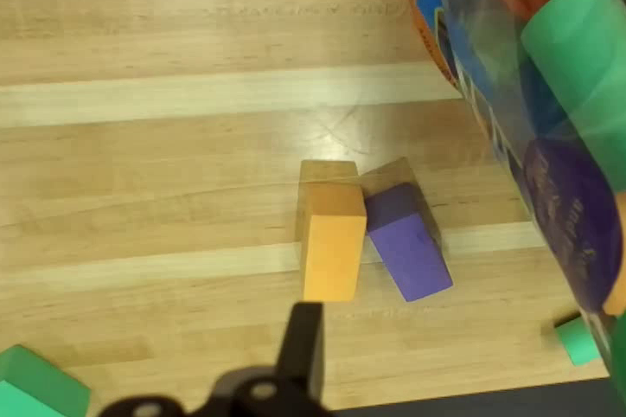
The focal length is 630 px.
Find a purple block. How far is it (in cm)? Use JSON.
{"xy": [410, 245], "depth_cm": 43.4}
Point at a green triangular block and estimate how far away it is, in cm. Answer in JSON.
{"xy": [11, 390], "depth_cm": 45.8}
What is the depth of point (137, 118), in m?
0.390
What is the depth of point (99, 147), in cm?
39.7
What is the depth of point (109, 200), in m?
0.417
